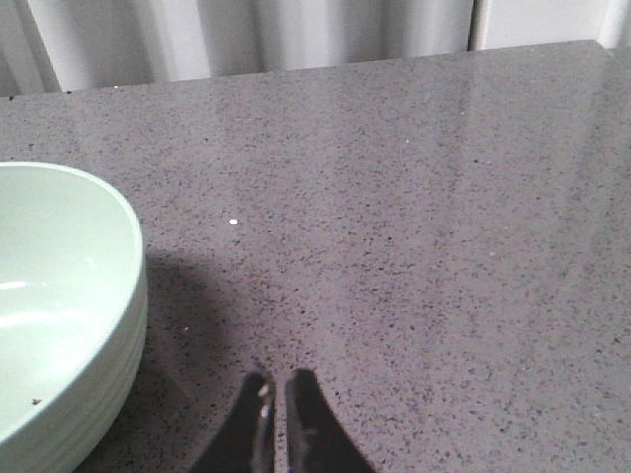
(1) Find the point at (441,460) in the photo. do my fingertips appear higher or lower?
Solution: higher
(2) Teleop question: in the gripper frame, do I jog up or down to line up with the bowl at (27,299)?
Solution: down
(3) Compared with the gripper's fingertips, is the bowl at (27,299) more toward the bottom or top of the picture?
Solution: top
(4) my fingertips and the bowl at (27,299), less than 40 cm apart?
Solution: yes
